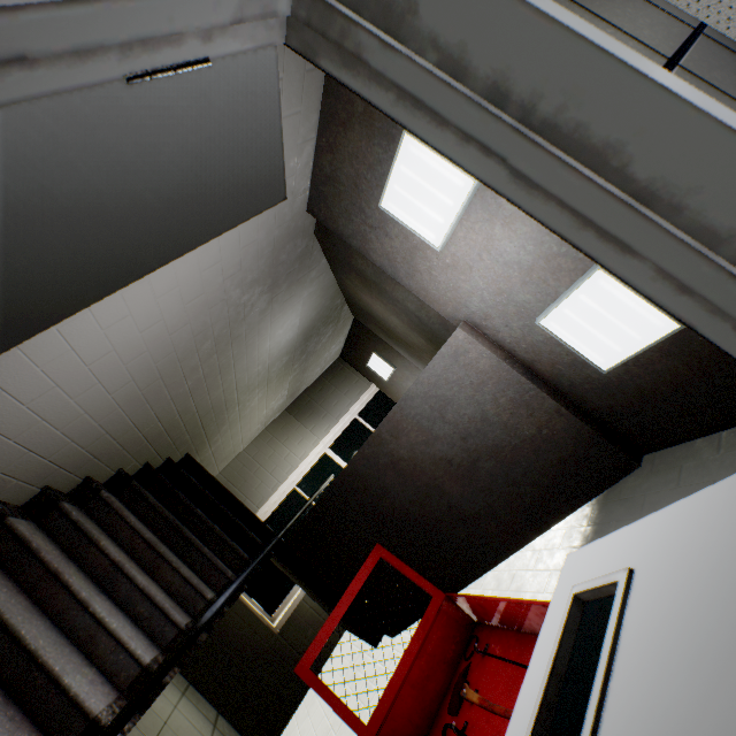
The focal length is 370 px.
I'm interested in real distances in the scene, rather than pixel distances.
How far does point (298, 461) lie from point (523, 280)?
16.8 ft

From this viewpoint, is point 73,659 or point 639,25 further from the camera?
point 73,659

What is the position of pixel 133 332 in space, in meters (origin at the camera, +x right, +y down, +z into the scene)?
(-1.43, -0.21, 2.24)

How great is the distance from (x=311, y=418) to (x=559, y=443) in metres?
4.83

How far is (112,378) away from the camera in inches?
92.8

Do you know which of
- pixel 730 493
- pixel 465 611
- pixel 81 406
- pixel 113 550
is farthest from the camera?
pixel 465 611

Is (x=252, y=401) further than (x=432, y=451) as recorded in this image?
Yes

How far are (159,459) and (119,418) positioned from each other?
4.01ft

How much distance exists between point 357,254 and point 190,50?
8.14 feet

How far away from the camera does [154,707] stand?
347cm

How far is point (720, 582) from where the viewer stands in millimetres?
689

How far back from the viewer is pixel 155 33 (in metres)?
0.58

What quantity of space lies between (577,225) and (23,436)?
279cm

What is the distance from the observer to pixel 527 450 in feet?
8.81

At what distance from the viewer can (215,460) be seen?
5.34 m

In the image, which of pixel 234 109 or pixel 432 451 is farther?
pixel 432 451

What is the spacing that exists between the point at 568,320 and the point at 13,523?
344 cm

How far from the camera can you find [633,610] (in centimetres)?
88

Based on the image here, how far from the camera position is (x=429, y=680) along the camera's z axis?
98.9 inches

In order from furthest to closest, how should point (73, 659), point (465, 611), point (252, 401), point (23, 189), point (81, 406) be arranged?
point (252, 401), point (465, 611), point (81, 406), point (73, 659), point (23, 189)

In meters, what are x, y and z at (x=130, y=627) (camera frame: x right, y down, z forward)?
(-1.42, 1.55, 2.20)

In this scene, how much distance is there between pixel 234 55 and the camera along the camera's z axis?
75cm

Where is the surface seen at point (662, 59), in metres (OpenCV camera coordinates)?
(0.66, -0.69, 0.83)
